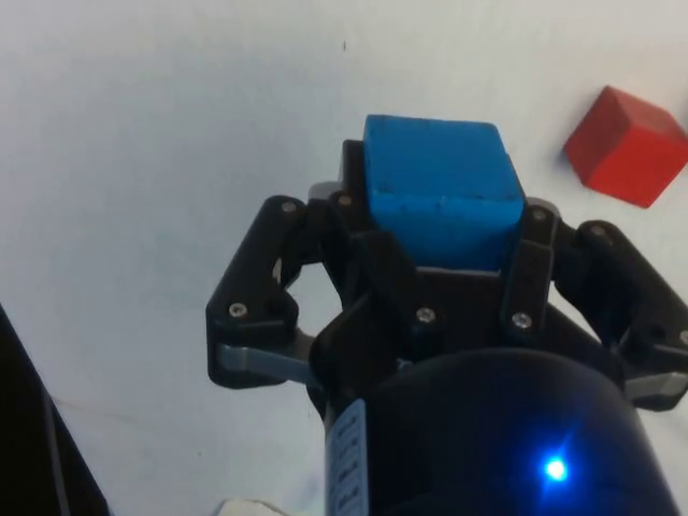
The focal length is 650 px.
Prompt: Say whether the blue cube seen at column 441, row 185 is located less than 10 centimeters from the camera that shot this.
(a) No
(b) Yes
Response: (a)

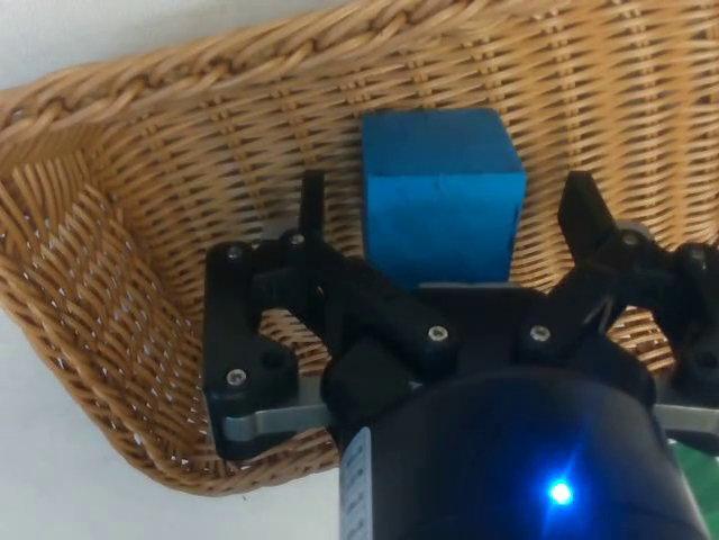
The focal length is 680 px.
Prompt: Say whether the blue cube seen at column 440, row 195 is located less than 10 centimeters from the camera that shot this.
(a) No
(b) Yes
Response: (a)

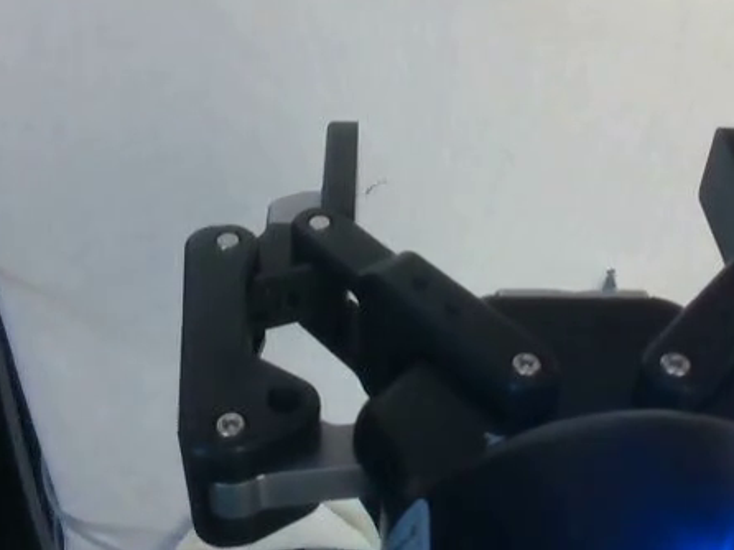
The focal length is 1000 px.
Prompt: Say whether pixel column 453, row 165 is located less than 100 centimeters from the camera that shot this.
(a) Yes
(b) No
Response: (a)

